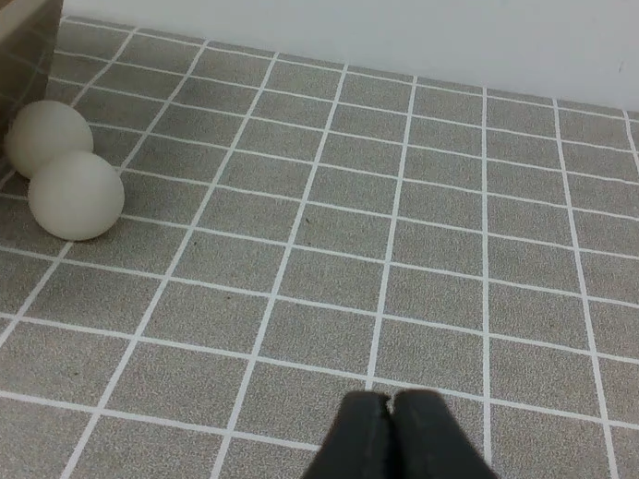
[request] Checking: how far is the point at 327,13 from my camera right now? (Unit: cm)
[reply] 61.4
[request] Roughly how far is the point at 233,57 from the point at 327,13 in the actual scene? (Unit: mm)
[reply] 76
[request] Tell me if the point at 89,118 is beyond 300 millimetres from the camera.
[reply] Yes
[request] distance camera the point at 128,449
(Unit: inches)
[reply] 13.1
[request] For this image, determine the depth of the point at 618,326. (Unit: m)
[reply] 0.428
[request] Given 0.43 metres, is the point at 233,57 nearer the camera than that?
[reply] No
